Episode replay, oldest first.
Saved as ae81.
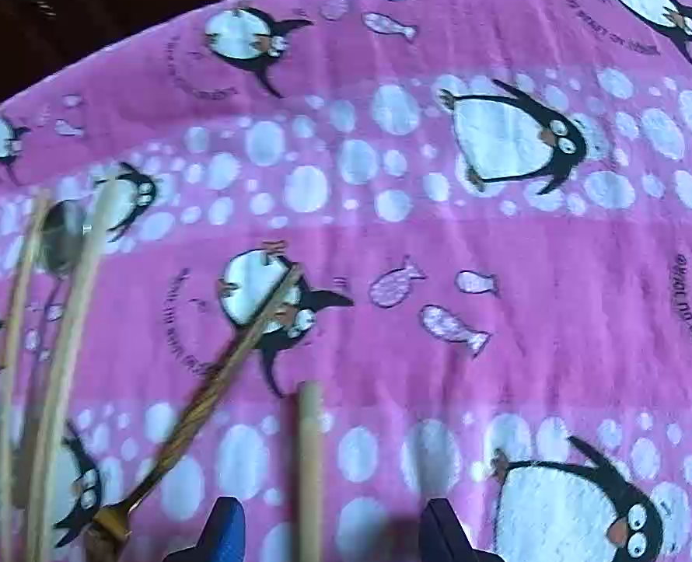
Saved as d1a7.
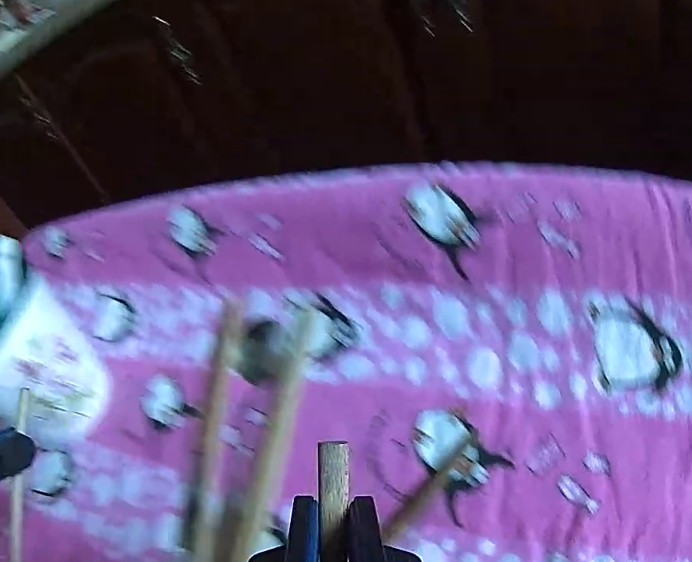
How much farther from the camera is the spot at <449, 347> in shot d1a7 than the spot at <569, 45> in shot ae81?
9.1 centimeters

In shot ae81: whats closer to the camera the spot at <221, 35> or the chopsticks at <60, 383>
The chopsticks at <60, 383>

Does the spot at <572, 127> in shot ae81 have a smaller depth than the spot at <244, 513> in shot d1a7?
Yes

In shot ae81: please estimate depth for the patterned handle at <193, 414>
15.3 centimeters

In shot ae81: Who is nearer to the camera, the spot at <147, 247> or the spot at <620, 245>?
The spot at <620, 245>

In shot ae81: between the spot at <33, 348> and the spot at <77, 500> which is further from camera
The spot at <33, 348>

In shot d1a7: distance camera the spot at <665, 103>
57.5 centimeters

